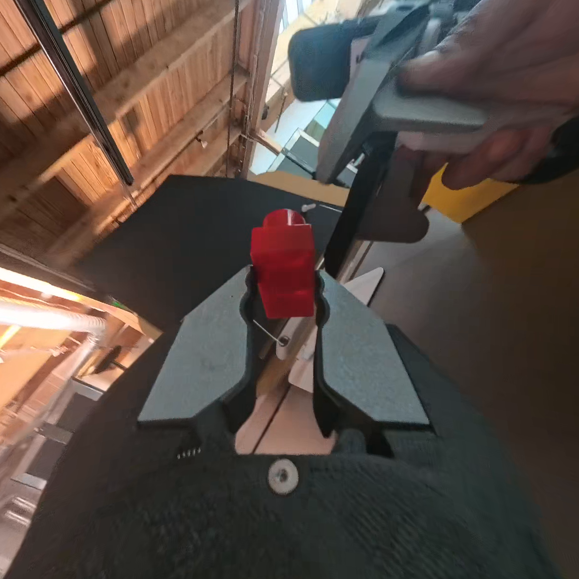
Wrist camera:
The scene depth at the red two-stud brick at pixel <283, 272> is 0.13 metres.
Seen from the camera, point <152, 6> lies at a depth of 2.80 metres.
The distance between the lens and point <569, 538> is 0.10 metres.
Measured from the camera, the farther of point <74, 38> and point <29, 385> is point <29, 385>.
The actual distance between the red two-stud brick at pixel <283, 272> and point <142, 23> is close to 4.19 metres.
The z-distance from the camera to point <553, 252> is 0.18 metres.
Point <476, 363> appears at a camera distance of 0.18 metres.
Looking through the camera, point <142, 23> is about 2.82 metres away.
